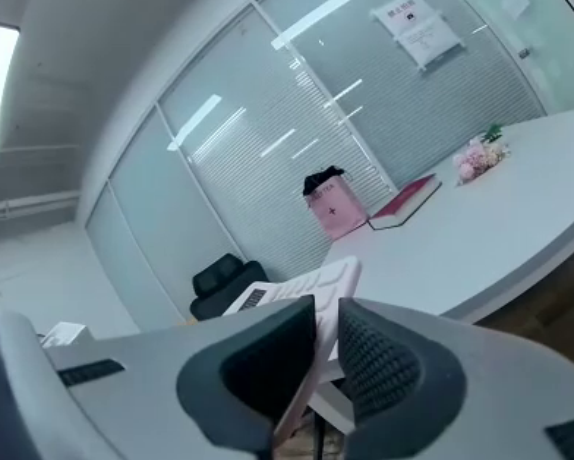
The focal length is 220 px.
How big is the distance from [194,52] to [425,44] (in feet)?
5.545

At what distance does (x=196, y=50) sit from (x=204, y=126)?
640 millimetres

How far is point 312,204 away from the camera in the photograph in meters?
1.145

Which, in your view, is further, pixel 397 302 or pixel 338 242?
pixel 338 242

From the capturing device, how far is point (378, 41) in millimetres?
954

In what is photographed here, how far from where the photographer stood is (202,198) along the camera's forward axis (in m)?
1.694

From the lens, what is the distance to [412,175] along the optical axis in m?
1.130

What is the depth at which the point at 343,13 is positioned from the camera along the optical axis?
96.2cm

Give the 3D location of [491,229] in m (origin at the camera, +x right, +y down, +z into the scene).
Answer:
(0.366, 0.014, 0.305)

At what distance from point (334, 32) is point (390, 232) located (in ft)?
4.185

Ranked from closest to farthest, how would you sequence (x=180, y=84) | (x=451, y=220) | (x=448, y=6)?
(x=451, y=220), (x=448, y=6), (x=180, y=84)

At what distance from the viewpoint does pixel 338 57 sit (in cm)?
106.8

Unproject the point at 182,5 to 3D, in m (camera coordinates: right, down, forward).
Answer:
(-1.041, -1.903, 1.313)

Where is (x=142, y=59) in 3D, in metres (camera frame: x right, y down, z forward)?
(-1.471, -1.540, 1.609)

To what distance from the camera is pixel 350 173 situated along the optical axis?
1.246 meters

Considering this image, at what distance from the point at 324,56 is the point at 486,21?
3.645 feet

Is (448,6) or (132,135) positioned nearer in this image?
(448,6)

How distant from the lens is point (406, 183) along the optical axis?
1.157 m

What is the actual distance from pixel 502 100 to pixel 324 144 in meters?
1.168

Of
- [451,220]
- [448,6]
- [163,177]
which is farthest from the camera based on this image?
[163,177]

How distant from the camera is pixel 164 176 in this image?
179.7 cm

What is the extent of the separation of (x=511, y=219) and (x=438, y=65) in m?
1.215

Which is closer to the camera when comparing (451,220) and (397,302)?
(397,302)
